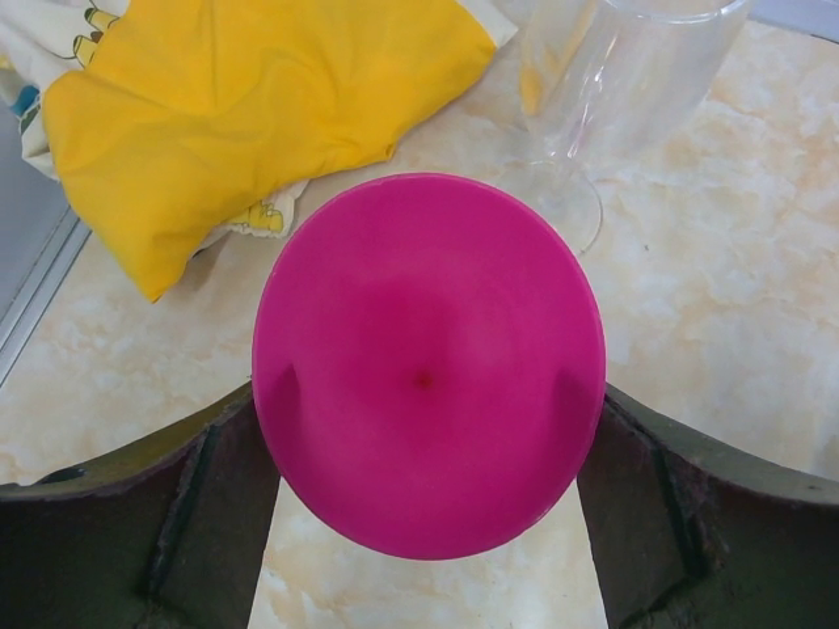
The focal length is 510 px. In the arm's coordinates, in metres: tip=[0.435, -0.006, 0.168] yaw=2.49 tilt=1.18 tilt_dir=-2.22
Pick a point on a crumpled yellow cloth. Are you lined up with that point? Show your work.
Crumpled yellow cloth: at (249, 105)
Going straight down, the gripper lands at: (429, 381)
Gap right in the image ≈ -0.105 m
Gap up in the image ≈ 0.176 m
Image right, in the arm's axes = (cos(yaw), sin(yaw)) = (cos(2.49), sin(2.49)) = (-0.795, 0.606)
Image up, in the arm's axes = (-sin(yaw), cos(yaw)) = (-0.606, -0.795)
Move = gap right × image right + gap up × image up = -0.105 × (-0.795, 0.606) + 0.176 × (-0.606, -0.795) = (-0.023, -0.204) m
Target = tip + move = (0.435, -0.006) + (-0.023, -0.204) = (0.412, -0.210) m
Length of the move = √((-0.023)² + (-0.204)²) = 0.205 m
Lined up (within 0.02 m)? 0.205 ≥ 0.02, so no
